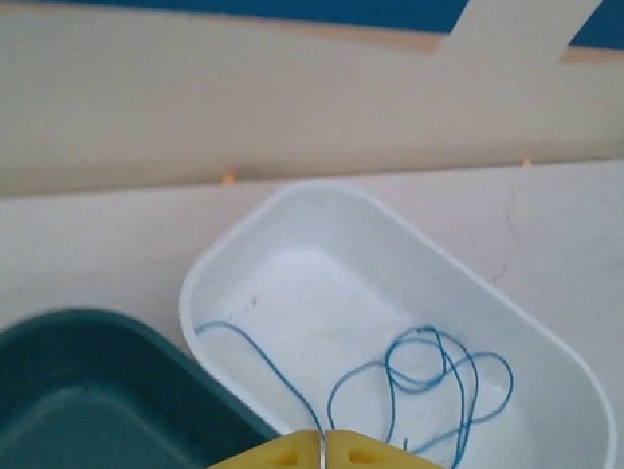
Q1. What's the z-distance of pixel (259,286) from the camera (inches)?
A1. 13.7 inches

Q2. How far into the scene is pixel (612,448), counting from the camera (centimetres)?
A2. 28.7 centimetres

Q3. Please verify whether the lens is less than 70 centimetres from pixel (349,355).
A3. Yes

